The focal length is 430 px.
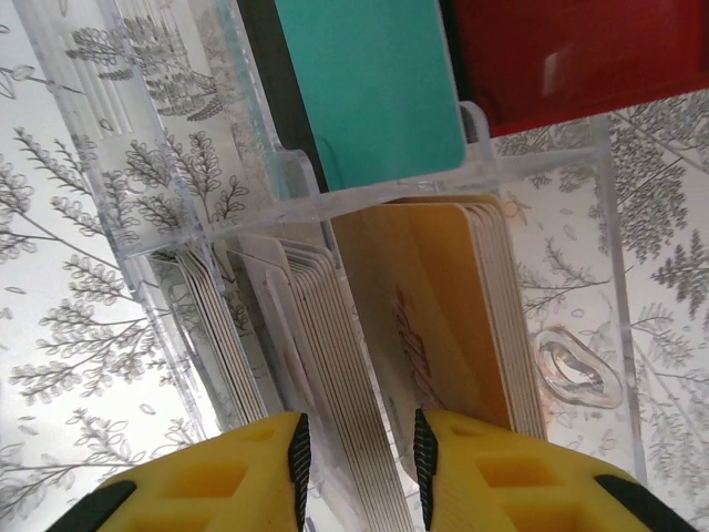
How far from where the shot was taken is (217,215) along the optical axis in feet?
0.492

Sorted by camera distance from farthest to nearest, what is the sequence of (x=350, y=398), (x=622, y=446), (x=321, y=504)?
1. (x=622, y=446)
2. (x=321, y=504)
3. (x=350, y=398)

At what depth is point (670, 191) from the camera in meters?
0.203

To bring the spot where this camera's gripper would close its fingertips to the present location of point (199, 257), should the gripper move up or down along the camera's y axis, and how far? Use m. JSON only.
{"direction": "up", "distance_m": 0.038}

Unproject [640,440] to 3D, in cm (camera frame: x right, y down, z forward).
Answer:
(15.1, 9.3, 22.8)

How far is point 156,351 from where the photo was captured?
15.3 centimetres

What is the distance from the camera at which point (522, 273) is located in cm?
18.8

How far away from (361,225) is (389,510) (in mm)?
66

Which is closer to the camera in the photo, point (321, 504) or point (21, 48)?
point (21, 48)

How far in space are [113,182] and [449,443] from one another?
0.129 meters

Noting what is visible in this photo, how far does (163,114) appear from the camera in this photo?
14.0 cm

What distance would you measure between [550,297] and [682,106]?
10.7cm

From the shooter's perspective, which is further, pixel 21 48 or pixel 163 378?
pixel 163 378

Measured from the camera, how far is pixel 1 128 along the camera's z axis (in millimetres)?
129

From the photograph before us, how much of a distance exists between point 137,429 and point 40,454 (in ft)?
0.104

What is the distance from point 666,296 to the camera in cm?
21.4

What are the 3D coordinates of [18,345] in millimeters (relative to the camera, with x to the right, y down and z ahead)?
(-111, 26, 140)

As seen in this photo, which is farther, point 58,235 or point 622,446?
point 622,446

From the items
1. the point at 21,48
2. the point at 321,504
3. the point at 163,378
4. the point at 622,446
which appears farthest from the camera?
the point at 622,446

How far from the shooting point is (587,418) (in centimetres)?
21.5

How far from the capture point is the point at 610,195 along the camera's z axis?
7.63 inches

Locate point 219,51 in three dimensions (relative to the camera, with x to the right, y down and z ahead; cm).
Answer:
(-4.5, -7.0, 14.1)

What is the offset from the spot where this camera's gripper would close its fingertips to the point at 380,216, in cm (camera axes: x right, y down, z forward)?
(0.4, -4.6, 0.3)

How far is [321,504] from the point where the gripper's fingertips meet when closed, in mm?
112

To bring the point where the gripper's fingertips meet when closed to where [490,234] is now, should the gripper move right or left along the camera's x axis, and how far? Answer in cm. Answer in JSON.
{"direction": "right", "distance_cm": 2.1}

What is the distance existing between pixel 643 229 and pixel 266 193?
6.88 inches
